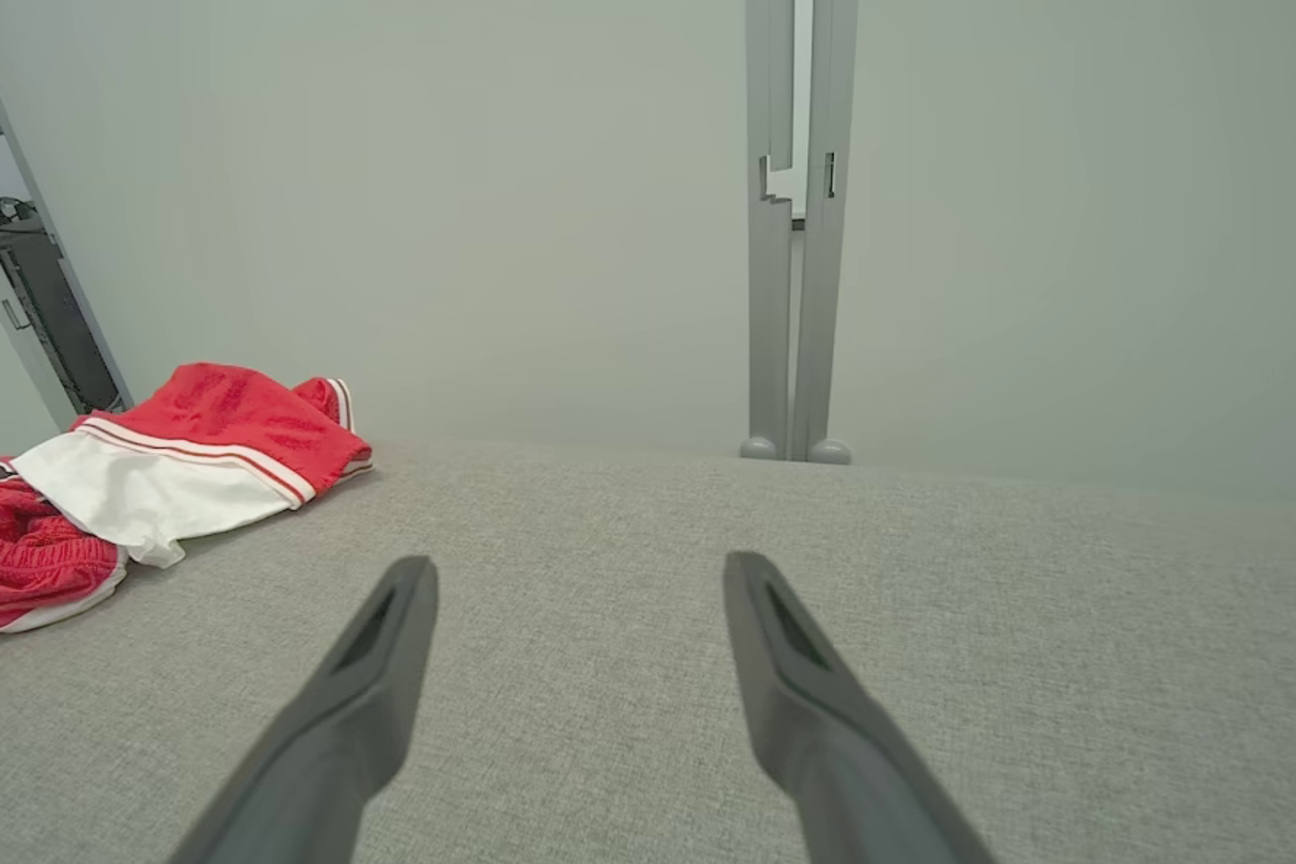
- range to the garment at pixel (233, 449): 445 millimetres
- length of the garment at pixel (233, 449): 192 millimetres
